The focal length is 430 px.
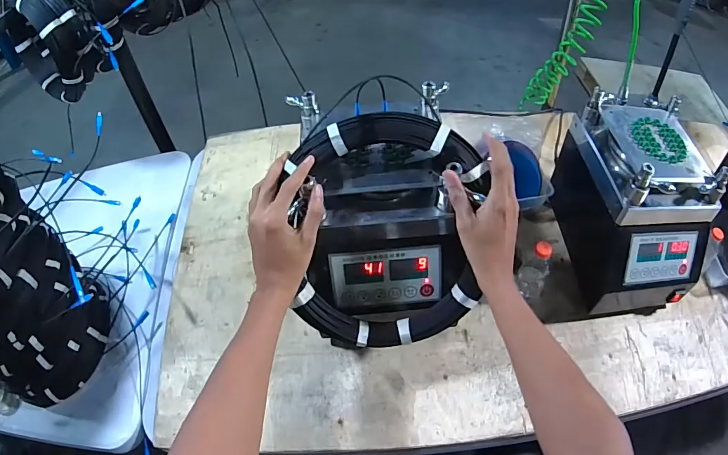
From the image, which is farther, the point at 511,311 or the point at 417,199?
the point at 417,199

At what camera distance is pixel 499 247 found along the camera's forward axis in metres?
0.484

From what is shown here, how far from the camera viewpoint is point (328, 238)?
22.84 inches

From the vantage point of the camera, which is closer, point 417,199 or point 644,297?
point 417,199

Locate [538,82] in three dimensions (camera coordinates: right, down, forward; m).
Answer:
(0.418, -0.360, 0.946)

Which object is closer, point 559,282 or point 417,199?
point 417,199

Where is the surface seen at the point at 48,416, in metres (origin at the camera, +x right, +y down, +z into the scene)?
(-0.644, 0.362, 0.639)

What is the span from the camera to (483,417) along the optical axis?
1.966 ft

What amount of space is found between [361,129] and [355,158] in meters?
0.056

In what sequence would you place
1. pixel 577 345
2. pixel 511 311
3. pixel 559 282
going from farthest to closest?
pixel 559 282
pixel 577 345
pixel 511 311

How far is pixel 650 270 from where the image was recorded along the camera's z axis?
58.1 cm

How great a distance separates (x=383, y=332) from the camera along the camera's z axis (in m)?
0.570

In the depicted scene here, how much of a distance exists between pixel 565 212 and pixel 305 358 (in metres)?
0.533

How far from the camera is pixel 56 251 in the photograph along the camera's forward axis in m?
0.620

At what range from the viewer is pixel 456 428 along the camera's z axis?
0.592 meters

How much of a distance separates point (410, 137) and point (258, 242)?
0.711ft

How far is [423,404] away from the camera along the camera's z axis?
618 mm

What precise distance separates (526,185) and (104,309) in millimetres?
858

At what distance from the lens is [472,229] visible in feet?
1.621

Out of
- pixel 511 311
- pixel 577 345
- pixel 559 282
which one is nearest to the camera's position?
pixel 511 311

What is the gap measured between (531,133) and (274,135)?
1.931 feet

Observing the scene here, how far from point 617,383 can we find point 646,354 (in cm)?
8.9

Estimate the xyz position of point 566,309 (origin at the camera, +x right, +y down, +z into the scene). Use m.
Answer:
(0.358, 0.138, 0.694)
